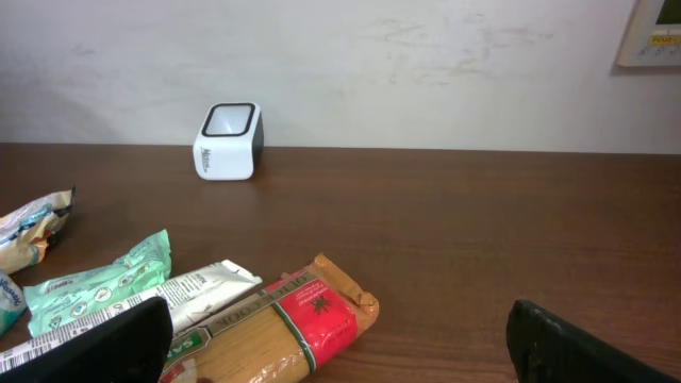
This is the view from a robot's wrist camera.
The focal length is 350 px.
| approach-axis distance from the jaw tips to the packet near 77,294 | 14.9 centimeters. |
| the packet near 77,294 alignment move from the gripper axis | 21.7 centimeters to the left / 12.6 centimeters down. |
